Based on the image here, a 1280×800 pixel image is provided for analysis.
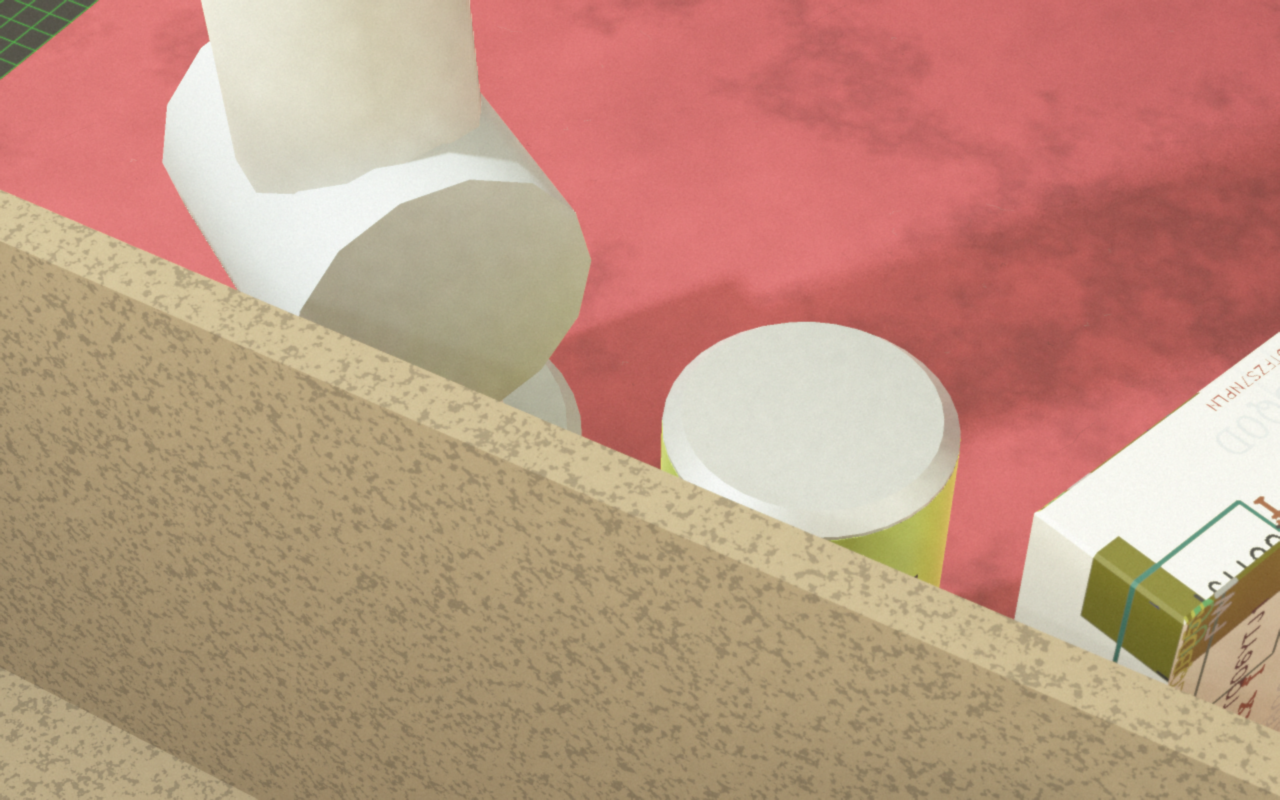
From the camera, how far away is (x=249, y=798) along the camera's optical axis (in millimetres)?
597

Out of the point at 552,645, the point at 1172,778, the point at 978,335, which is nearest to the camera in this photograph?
the point at 1172,778

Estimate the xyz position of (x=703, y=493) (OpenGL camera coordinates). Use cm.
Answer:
(1.2, -1.7, -44.5)

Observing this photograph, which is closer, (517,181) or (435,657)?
(435,657)

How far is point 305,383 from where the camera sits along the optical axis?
46.8 centimetres

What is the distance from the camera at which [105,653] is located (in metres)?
0.588

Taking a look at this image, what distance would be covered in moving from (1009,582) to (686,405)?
0.161 m

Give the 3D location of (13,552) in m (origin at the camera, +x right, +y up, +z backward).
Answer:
(-0.152, -0.037, -0.579)

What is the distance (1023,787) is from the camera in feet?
1.419

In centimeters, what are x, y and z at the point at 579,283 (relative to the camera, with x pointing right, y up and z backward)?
(-1.5, 2.8, -57.9)

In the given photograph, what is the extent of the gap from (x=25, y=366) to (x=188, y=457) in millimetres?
44

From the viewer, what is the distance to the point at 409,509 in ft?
1.568

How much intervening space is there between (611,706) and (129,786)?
0.170 meters

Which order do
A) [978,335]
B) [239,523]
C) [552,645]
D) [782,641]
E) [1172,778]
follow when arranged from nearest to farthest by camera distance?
1. [1172,778]
2. [782,641]
3. [552,645]
4. [239,523]
5. [978,335]

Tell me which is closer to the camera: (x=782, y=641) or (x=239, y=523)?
(x=782, y=641)

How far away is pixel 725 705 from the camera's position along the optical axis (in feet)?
1.525

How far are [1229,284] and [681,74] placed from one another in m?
0.197

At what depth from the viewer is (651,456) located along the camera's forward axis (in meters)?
0.684

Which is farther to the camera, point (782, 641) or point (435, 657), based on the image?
point (435, 657)

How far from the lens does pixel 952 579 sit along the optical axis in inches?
25.69

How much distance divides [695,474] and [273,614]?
100 millimetres

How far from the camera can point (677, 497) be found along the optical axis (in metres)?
0.444

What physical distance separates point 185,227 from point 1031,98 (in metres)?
0.282
